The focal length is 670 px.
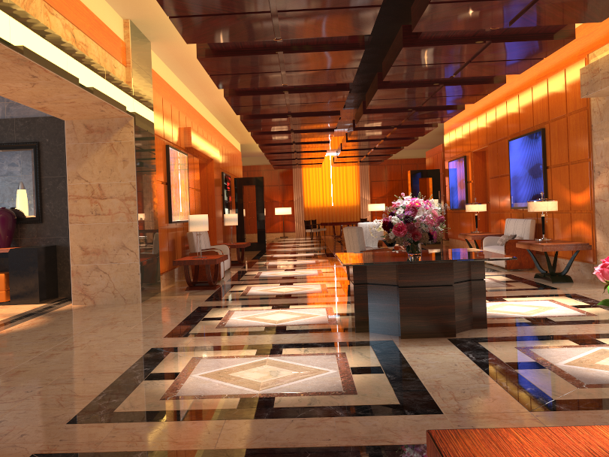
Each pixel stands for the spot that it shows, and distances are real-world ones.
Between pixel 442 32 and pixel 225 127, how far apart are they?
14.5 meters

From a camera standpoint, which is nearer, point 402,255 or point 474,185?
point 402,255

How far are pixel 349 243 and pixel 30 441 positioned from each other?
25.9 ft

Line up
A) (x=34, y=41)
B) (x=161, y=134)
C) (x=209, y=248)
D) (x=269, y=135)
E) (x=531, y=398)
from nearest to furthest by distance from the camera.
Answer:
(x=531, y=398), (x=34, y=41), (x=161, y=134), (x=209, y=248), (x=269, y=135)

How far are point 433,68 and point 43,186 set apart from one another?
21.2 feet

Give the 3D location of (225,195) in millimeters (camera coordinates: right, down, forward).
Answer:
(-2476, -1026, 20766)

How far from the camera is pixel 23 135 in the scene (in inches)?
422

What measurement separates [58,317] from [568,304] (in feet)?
21.0

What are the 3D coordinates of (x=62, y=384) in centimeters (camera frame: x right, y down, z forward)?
(-185, 119, 503)

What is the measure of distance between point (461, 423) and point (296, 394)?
46.3 inches

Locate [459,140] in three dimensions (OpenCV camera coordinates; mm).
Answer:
(4324, -2454, 18807)

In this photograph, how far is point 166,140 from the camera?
12.3 m

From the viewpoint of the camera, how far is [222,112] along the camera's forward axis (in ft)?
61.8

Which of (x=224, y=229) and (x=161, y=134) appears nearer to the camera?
(x=161, y=134)

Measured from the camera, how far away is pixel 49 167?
422 inches

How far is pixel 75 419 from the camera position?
414 cm

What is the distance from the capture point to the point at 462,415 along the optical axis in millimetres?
4009

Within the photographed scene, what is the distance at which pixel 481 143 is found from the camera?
54.1 ft

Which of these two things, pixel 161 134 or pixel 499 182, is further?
pixel 499 182

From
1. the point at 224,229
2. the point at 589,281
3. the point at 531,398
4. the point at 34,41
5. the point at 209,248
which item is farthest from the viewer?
the point at 224,229

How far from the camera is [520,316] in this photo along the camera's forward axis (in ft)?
24.3

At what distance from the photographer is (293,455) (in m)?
3.42

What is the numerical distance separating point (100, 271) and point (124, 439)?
6323 mm
